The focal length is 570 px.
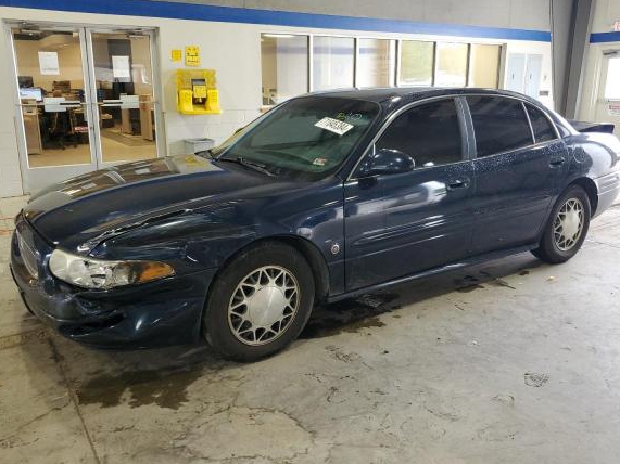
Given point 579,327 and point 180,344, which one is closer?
point 180,344

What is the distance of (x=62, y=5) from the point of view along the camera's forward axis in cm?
788

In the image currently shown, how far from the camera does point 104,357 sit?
3.48 meters

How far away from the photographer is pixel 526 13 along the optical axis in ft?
42.2

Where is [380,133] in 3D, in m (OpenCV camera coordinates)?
(0.47, -0.65, 3.70)

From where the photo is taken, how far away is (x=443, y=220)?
3.95 m

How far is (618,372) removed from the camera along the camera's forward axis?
3.32 m

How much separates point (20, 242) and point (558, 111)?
14.5 m

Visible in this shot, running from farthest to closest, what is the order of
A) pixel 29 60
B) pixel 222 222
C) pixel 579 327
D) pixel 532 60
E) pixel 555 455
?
pixel 532 60
pixel 29 60
pixel 579 327
pixel 222 222
pixel 555 455

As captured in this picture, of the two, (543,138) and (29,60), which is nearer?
(543,138)

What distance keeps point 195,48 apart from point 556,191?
634cm

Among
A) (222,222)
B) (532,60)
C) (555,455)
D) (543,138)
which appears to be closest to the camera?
(555,455)

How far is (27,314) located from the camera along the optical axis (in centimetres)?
406

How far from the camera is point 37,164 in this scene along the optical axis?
8.34 metres

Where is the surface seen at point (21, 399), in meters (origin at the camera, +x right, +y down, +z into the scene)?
(-1.52, 0.89, 3.04)

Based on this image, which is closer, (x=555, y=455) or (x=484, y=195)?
(x=555, y=455)

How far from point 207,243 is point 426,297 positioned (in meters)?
2.05

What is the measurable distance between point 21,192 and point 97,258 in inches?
242

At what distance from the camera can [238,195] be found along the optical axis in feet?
10.8

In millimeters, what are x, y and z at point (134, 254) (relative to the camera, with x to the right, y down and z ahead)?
(-891, 112, 2894)

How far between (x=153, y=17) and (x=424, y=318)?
22.1ft

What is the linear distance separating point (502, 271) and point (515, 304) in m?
0.73

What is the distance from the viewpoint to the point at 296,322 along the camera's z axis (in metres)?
3.48
